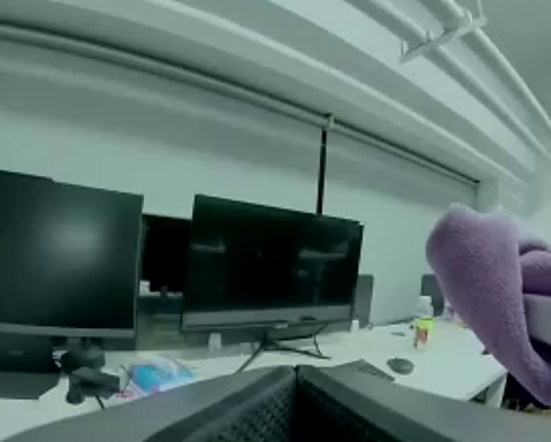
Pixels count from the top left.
How far are the spot at pixel (424, 270) and the spot at pixel (300, 311) from each other? Report lengths in feet.
Answer: 4.8
Let me know how far beyond the spot at pixel (351, 134) the spot at pixel (408, 177) sits along the viewing direction. Report lengths in feet.
Answer: 1.0
From where this photo was taken, how far away is the spot at pixel (300, 311)? Report lengths in feet.
Answer: 3.3
Estimate the distance between the camera and the spot at pixel (549, 74). Report lengths in feet.
Answer: 8.5
